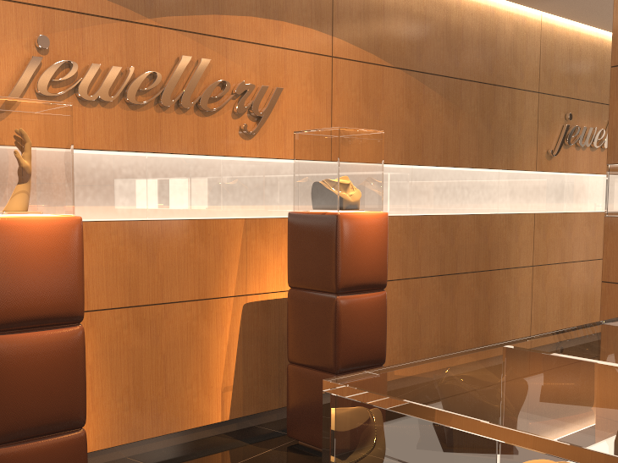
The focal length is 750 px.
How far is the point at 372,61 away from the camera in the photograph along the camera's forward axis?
227 inches

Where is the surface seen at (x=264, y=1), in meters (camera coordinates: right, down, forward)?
(-0.30, -1.52, 5.04)

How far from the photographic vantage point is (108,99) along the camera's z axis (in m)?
4.23

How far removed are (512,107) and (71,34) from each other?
14.3 ft

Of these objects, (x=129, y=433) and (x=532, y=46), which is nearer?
(x=129, y=433)

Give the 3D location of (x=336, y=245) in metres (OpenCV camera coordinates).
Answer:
(0.16, 0.09, 4.46)

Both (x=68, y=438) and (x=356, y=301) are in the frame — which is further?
(x=356, y=301)

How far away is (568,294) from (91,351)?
17.8 feet

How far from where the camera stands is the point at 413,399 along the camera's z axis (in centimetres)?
132

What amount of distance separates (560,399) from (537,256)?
644 centimetres

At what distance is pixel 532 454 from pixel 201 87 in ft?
12.9

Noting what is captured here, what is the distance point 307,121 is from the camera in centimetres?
534

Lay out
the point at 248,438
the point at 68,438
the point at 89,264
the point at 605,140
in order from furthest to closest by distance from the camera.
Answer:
the point at 605,140 > the point at 248,438 > the point at 89,264 > the point at 68,438

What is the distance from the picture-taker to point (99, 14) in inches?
166

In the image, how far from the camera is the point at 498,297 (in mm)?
7076

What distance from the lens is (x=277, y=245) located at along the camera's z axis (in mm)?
5185

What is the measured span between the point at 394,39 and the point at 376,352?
2568mm

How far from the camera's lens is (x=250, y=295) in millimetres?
5036

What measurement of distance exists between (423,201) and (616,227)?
1.48m

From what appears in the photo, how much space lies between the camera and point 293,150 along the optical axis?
5.26m

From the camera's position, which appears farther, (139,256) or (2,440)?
(139,256)

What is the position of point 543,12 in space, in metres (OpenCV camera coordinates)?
(2.22, -2.08, 7.39)

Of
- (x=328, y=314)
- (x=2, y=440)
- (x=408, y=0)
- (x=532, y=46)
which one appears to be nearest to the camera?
(x=2, y=440)
